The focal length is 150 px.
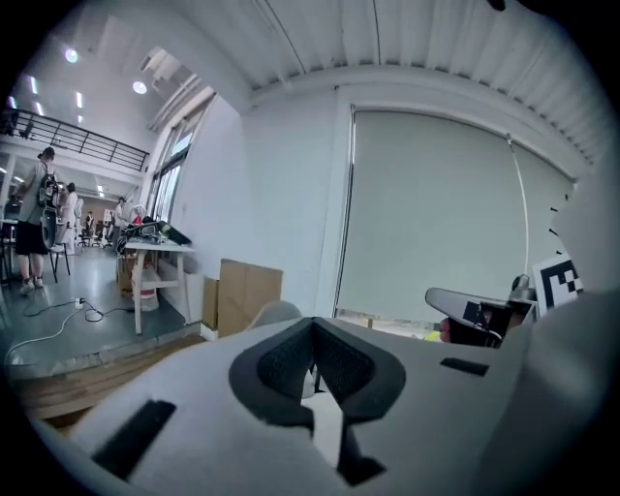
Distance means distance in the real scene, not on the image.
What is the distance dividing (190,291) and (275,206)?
114.7cm

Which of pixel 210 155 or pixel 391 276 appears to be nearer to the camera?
pixel 391 276

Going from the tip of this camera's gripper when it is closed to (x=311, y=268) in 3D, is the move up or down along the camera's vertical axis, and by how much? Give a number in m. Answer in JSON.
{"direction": "down", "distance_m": 0.086}

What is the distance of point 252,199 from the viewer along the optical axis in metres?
1.147

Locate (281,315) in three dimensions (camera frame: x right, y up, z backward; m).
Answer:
(-0.214, -0.472, -0.954)

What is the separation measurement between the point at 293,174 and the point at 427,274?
49.14 inches

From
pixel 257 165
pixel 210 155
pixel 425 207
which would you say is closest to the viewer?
pixel 425 207

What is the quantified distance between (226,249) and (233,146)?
110.2cm

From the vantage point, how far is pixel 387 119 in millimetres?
978

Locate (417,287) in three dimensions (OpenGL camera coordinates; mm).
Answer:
(770, -291, -921)

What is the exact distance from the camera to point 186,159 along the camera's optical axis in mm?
1633

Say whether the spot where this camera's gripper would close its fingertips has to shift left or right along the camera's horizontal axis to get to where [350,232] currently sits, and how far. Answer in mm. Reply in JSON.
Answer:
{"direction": "right", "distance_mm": 279}

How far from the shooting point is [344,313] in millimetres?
1142

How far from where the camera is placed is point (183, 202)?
1.557 metres

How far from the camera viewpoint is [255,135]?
3.879ft

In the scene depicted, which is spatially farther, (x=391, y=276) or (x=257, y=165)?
(x=257, y=165)

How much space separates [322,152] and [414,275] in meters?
1.127

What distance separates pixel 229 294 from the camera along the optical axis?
1122mm

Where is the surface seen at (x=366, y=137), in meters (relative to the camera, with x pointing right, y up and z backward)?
(0.470, 0.957, -1.041)

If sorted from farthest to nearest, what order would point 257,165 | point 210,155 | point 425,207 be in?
1. point 210,155
2. point 257,165
3. point 425,207

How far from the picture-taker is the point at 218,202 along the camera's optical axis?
4.241ft

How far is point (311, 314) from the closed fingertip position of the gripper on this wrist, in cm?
92.2

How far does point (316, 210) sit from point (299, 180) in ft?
0.898

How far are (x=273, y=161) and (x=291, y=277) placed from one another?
0.952 metres

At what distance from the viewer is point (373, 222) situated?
3.376ft

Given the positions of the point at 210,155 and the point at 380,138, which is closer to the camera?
the point at 380,138

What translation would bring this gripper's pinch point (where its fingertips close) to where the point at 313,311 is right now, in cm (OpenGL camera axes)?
(0.1, -37.2, -81.8)
